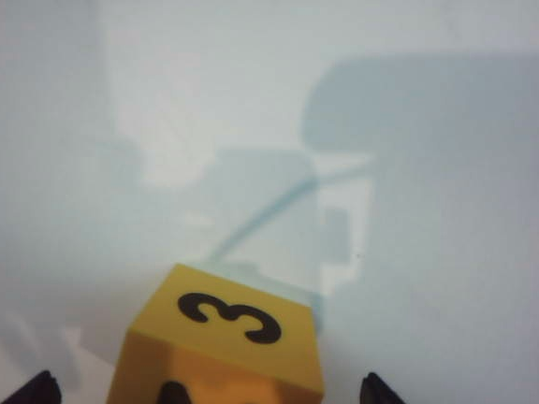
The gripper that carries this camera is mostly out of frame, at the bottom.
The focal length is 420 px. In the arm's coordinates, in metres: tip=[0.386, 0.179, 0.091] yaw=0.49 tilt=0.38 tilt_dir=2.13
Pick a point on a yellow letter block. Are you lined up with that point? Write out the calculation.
Yellow letter block: at (219, 365)
Where the gripper would land: (214, 375)
Offset right in the picture: about 0.001 m
Offset up in the picture: about 0.003 m
Picture right, in the arm's axes = (cos(yaw), sin(yaw)) = (cos(0.49), sin(0.49)) = (0.882, 0.471)
Picture up, in the arm's axes = (-sin(yaw), cos(yaw)) = (-0.471, 0.882)
Move = offset right * picture right + offset up * picture up = 0.001 * (0.882, 0.471) + 0.003 * (-0.471, 0.882) = (-0.001, 0.003) m
Goal = tip + move = (0.386, 0.179) + (-0.001, 0.003) = (0.385, 0.182) m
Length of the move = sqrt((-0.001)^2 + 0.003^2) = 0.003 m
Lined up (within 0.02 m)? 0.003 < 0.02, so yes
